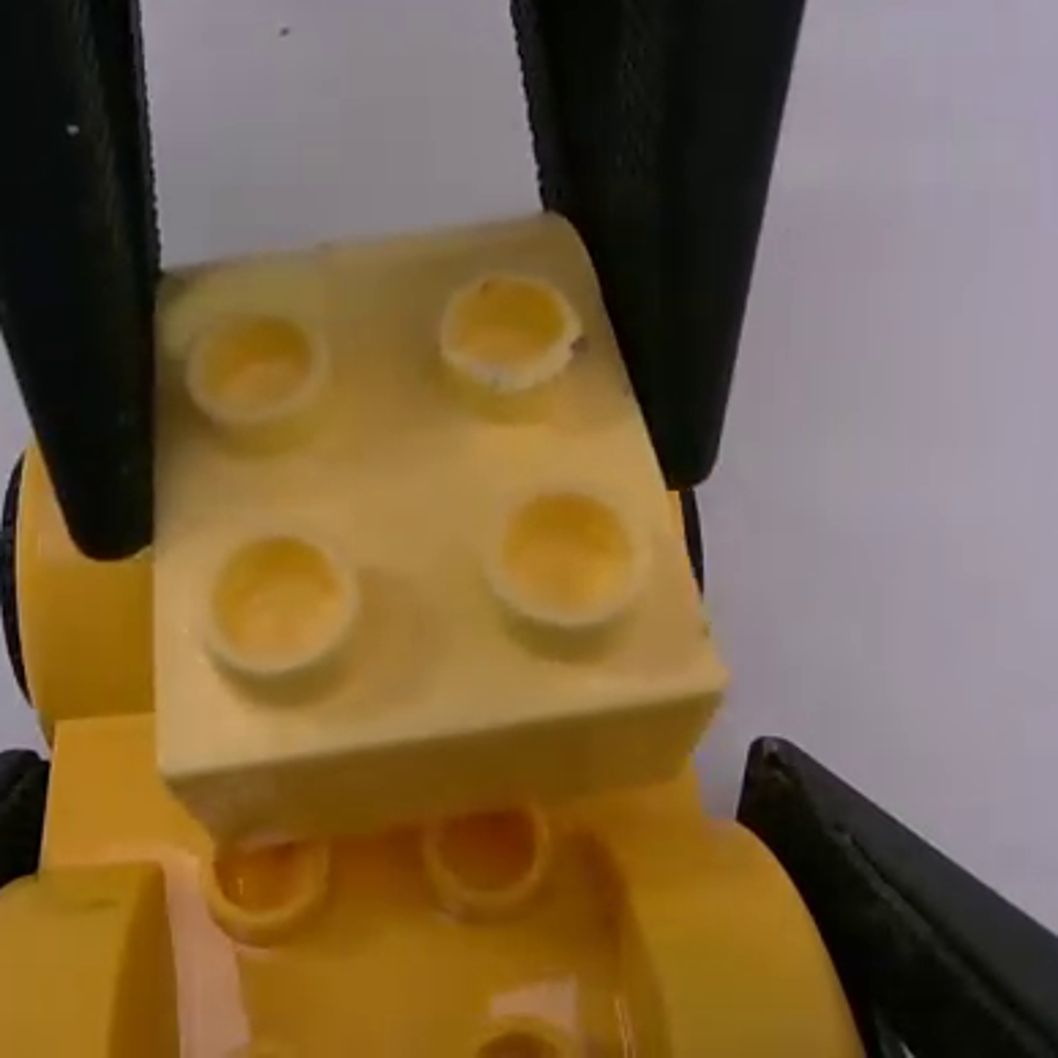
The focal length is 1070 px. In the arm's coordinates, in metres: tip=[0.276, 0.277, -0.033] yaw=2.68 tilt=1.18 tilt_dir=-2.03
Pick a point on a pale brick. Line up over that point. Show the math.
Pale brick: pixel (402, 530)
Spot straight below the gripper: (395, 808)
Offset right in the image ~ 0.000 m
Offset up in the image ~ 0.004 m
Image right, in the arm's axes = (cos(yaw), sin(yaw)) = (cos(2.68), sin(2.68)) = (-0.895, 0.445)
Image up, in the arm's axes = (-sin(yaw), cos(yaw)) = (-0.445, -0.895)
Move = offset right * image right + offset up * image up = 0.000 * (-0.895, 0.445) + 0.004 * (-0.445, -0.895) = (-0.002, -0.004) m
Goal = tip + move = (0.276, 0.277) + (-0.002, -0.004) = (0.274, 0.273) m
Distance to move = sqrt((-0.002)**2 + (-0.004)**2) = 0.004 m
Already lined up (within 0.02 m)? 0.004 < 0.02, so yes
